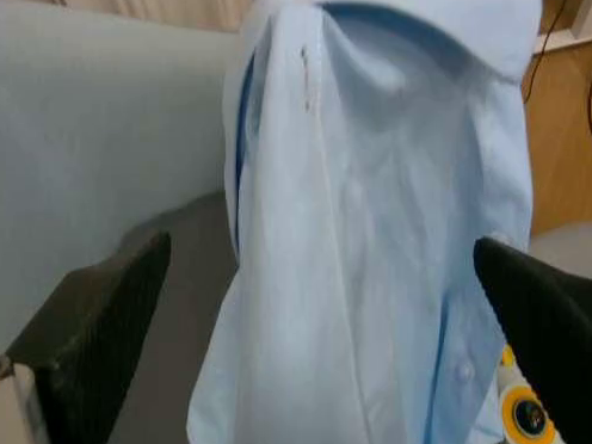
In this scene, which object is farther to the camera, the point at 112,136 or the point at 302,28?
the point at 112,136

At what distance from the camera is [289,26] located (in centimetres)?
14.5

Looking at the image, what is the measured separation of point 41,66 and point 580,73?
57.21 inches

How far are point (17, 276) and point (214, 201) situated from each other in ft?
1.07

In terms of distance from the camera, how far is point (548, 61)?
1.29 m

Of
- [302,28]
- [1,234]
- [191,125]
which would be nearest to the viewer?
[302,28]

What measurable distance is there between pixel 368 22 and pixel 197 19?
3.596 feet

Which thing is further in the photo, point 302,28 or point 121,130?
point 121,130

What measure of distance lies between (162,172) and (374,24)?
2.002 ft

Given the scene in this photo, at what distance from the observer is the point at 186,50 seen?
0.60 m

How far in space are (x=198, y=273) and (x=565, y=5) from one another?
4.633 ft

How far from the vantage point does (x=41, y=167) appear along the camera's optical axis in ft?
2.01

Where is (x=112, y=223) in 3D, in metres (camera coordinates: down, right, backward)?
(0.003, -0.355, -0.740)

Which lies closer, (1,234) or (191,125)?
(1,234)

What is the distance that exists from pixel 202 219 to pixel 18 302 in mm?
306

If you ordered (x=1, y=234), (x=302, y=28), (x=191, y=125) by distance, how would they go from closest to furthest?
1. (x=302, y=28)
2. (x=1, y=234)
3. (x=191, y=125)

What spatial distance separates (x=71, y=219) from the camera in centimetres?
66.1

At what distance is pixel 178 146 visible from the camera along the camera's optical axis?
67.0 cm

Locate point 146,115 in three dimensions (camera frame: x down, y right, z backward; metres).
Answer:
(-0.129, -0.242, -0.625)

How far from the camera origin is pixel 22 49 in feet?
1.80

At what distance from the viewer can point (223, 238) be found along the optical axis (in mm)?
690

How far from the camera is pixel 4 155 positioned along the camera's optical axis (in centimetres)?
55.2

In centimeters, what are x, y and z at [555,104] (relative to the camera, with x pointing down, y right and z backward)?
(-27.4, 80.9, -122.3)
